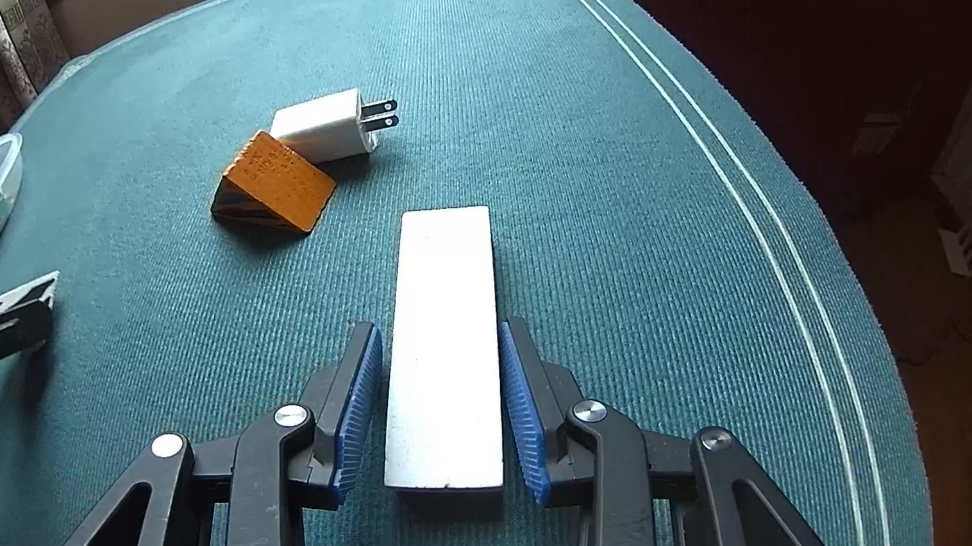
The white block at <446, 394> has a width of 0.03 metres.
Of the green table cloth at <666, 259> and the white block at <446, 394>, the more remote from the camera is the green table cloth.
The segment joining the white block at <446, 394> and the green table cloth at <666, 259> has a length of 0.09 metres.
